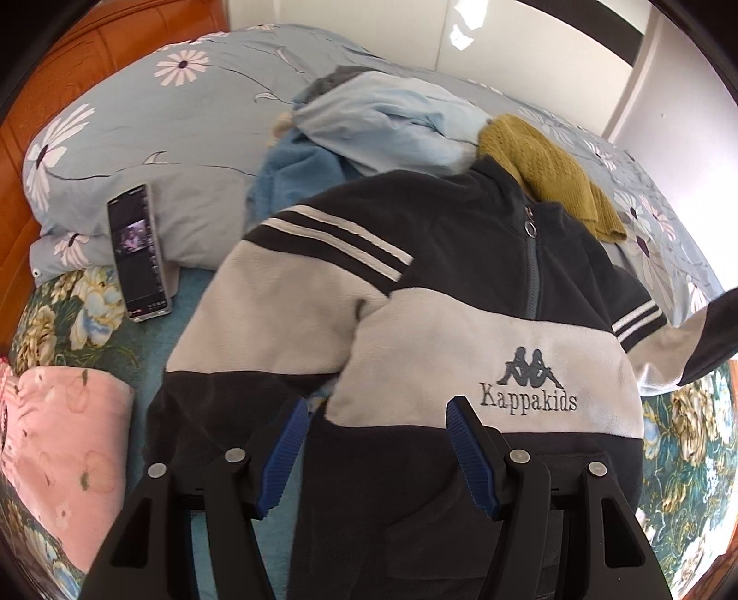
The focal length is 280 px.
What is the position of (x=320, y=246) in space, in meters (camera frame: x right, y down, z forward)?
(-0.044, -0.064, 0.233)

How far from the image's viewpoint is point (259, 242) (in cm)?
22.7

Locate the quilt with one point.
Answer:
[139,139]

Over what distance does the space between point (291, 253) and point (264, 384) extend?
11.3cm

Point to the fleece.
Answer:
(462,286)

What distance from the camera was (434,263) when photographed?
24.8cm

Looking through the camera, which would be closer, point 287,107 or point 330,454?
point 330,454

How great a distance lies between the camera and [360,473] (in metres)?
0.208

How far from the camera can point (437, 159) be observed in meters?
0.263

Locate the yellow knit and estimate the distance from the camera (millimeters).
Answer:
(548,171), 289 millimeters

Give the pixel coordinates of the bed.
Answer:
[84, 333]

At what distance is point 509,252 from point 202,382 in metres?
0.318

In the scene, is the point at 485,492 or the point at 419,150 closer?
the point at 485,492

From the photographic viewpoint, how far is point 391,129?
0.738 feet

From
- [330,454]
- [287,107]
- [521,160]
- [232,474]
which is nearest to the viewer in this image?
[232,474]

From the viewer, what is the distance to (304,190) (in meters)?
0.247

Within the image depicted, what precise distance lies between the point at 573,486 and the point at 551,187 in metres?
0.381

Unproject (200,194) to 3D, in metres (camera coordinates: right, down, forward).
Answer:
(-0.201, -0.150, 0.262)

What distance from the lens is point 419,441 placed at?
22.1 centimetres

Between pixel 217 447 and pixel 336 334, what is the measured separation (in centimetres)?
14.1

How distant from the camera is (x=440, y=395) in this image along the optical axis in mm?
236
